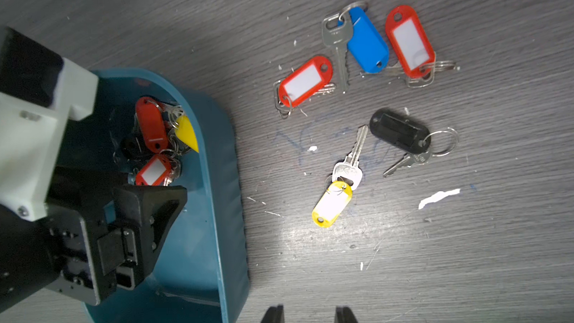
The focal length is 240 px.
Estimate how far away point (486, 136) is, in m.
0.18
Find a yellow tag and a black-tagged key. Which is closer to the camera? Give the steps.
Yellow tag: pixel (334, 201), depth ≈ 21.6 cm
Black-tagged key: pixel (391, 127), depth ≈ 19.1 cm
Comparison: 19.1 < 21.6
Closer: black-tagged key
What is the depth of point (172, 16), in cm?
21.4
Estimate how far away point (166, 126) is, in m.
0.23
